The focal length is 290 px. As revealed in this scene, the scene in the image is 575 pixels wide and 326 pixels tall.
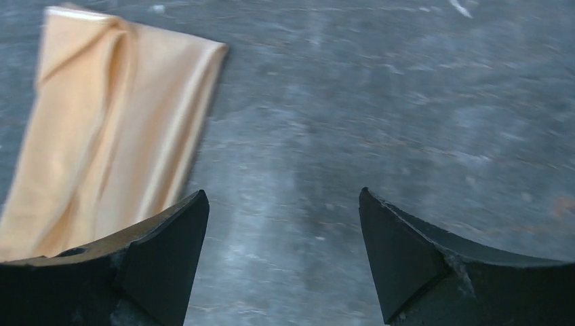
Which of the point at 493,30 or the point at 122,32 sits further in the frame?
the point at 122,32

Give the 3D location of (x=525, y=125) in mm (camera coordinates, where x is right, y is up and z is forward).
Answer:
(150, 24, 183)

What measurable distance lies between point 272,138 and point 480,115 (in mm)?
141

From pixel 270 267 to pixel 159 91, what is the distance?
0.553 feet

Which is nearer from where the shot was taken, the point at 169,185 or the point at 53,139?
the point at 169,185

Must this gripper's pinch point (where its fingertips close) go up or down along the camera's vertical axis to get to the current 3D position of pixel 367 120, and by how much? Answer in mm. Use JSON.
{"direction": "up", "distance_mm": 47}

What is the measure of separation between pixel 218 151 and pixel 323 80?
98mm

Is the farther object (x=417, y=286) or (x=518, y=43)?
(x=518, y=43)

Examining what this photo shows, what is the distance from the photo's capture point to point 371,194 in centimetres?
13.4

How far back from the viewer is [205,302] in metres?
0.233

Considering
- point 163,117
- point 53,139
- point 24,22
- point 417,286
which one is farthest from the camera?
point 24,22

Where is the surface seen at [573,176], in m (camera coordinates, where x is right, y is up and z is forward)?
(0.174, -0.008, 0.176)

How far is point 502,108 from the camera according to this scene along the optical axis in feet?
0.610

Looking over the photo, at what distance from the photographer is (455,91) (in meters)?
0.193

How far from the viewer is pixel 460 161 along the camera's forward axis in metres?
0.191

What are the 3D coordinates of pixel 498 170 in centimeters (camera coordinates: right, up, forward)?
(13.6, -0.4, 18.5)

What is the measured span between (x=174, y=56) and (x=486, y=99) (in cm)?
23.0

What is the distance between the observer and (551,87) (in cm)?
18.0

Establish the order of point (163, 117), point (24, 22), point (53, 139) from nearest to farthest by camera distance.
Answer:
point (163, 117) → point (53, 139) → point (24, 22)

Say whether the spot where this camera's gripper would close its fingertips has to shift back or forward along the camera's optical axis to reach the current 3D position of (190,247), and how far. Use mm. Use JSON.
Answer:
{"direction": "back", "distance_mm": 28}

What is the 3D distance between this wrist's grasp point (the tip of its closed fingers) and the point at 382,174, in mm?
87

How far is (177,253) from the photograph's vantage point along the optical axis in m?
0.106

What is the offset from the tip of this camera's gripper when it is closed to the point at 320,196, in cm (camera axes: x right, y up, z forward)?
(2.6, -0.7, 6.4)

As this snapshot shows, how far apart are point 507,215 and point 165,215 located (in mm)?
200

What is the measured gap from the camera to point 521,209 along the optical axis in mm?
182

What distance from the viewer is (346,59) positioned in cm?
21.2

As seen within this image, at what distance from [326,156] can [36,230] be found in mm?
268
